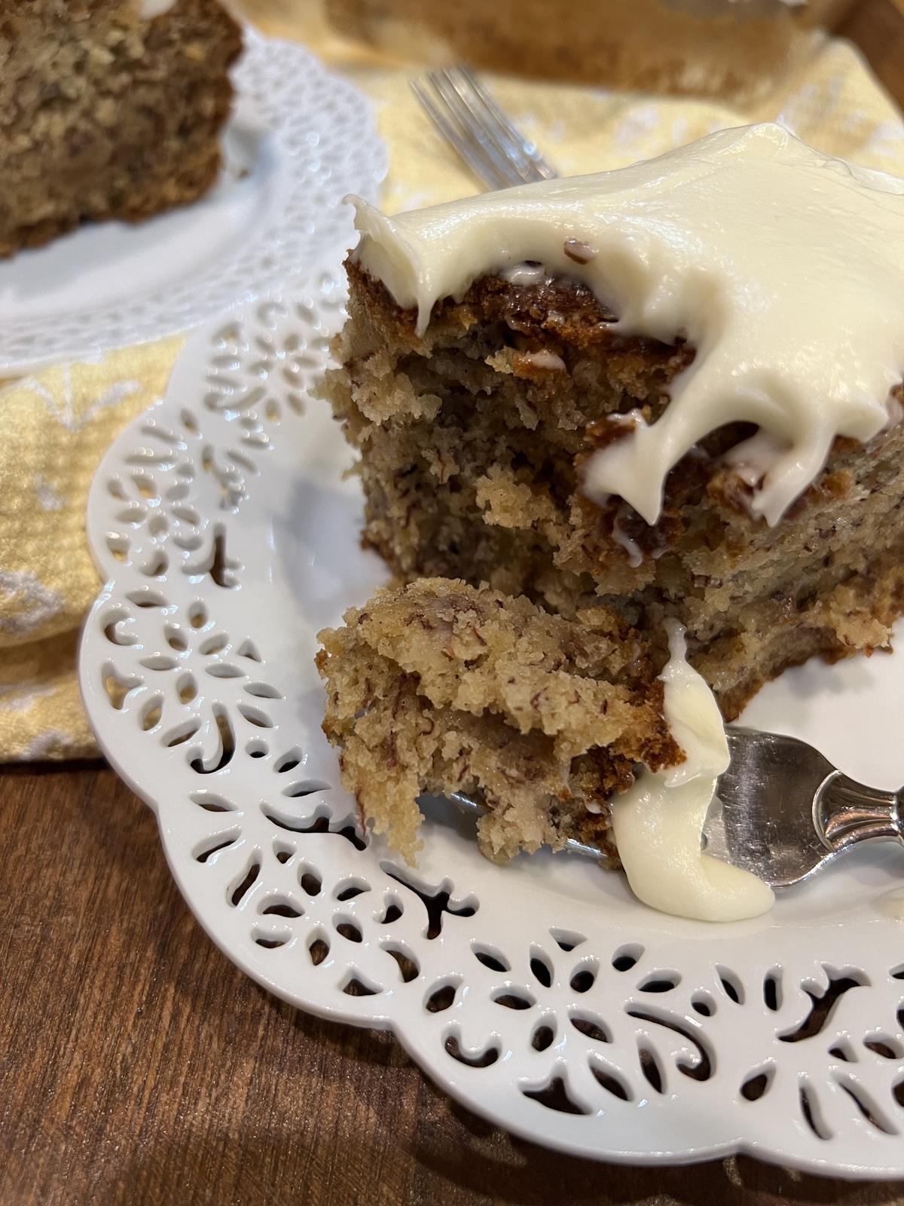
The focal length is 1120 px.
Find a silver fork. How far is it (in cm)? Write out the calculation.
Pixel: (480, 130)
Endpoints: (425, 75), (533, 182)
Span in the image = sqrt((533 - 425)^2 + (182 - 75)^2) = 152 px
Real span: about 3.8 cm
Depth = focal length * real span / span in the image = 1120 * 3.8 / 152 = 28.0 cm
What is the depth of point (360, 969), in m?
0.144
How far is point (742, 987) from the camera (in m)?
0.146
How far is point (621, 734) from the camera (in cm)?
15.6
